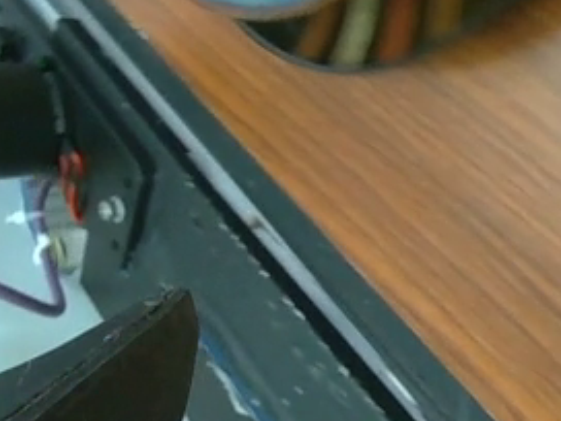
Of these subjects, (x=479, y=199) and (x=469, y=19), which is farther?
(x=479, y=199)

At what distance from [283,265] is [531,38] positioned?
6.19 inches

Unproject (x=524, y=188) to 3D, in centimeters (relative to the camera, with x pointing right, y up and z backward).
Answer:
(7.2, 0.6, -23.3)

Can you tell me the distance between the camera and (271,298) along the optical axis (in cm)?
34.8

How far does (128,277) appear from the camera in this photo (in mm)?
449

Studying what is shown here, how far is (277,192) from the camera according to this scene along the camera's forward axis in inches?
13.45

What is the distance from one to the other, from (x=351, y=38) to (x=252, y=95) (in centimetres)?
9.7

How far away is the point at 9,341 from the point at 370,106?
17.71 inches

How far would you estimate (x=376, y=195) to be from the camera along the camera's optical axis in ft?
0.945

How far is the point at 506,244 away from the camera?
0.242m

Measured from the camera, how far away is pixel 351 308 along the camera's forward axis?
1.017 feet

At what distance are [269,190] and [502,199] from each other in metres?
0.127

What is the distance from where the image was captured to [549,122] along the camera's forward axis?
8.76 inches

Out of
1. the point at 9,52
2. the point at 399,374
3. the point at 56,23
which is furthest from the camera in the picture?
the point at 9,52

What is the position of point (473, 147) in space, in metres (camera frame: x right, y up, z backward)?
(0.060, 0.020, -0.248)

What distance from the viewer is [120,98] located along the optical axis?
43.6 centimetres

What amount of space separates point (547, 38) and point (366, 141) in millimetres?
86

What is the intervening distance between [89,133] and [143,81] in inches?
1.85

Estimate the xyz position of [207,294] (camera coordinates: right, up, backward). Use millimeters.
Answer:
(-33, -39, -390)

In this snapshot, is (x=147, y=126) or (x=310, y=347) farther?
(x=147, y=126)

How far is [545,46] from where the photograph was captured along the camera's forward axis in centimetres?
22.0

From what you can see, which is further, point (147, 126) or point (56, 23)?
point (56, 23)

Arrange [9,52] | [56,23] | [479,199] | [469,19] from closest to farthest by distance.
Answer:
[469,19], [479,199], [56,23], [9,52]
